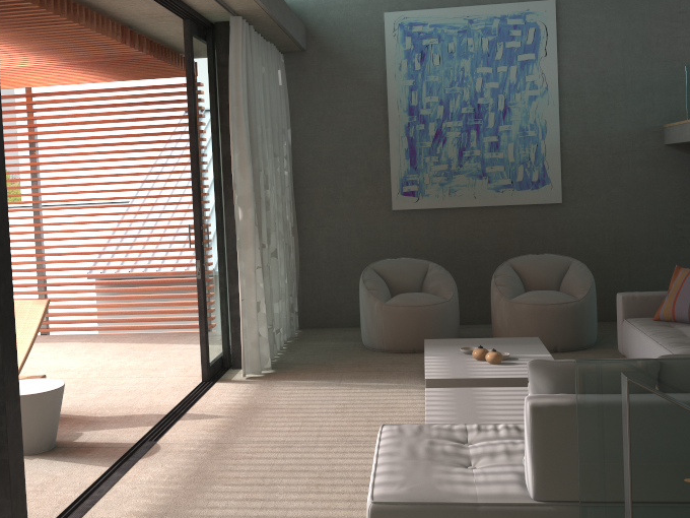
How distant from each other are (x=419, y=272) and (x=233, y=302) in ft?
6.49

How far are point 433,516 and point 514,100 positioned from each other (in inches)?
258

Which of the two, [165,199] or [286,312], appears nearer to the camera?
[286,312]

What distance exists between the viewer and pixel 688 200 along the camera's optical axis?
30.2ft

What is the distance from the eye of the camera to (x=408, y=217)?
9.47 metres

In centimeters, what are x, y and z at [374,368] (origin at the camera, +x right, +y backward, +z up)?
(25, -754, -91)

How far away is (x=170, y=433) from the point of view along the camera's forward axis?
5.77m

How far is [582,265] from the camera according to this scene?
27.5 ft

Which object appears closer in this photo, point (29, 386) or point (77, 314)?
point (29, 386)

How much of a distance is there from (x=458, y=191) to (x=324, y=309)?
1.88 m

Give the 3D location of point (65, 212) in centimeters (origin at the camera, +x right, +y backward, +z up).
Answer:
(-586, -1846, 97)

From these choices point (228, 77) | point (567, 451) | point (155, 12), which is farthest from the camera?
point (228, 77)

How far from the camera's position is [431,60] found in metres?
9.27

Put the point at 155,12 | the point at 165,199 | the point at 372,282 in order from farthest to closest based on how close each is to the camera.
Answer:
the point at 165,199 > the point at 372,282 > the point at 155,12

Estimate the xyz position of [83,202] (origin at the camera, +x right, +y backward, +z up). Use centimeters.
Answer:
(-555, -1872, 119)

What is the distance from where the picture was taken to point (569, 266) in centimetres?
847

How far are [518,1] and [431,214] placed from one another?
2.33m

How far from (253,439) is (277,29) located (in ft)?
13.1

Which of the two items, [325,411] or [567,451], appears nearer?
[567,451]

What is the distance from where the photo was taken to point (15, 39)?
6.64m

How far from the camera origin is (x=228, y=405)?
253 inches

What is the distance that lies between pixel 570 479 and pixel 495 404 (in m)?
1.92

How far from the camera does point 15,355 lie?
335 centimetres
